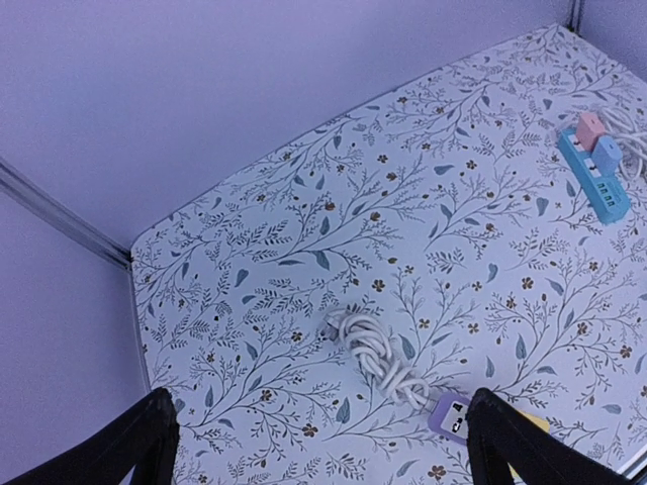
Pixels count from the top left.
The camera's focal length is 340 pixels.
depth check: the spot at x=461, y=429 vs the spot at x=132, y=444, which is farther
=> spot at x=461, y=429
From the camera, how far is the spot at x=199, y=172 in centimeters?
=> 59.3
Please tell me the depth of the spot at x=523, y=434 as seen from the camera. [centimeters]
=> 6.4
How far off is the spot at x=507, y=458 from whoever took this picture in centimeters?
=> 6.7
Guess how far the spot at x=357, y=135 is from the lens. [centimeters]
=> 58.1
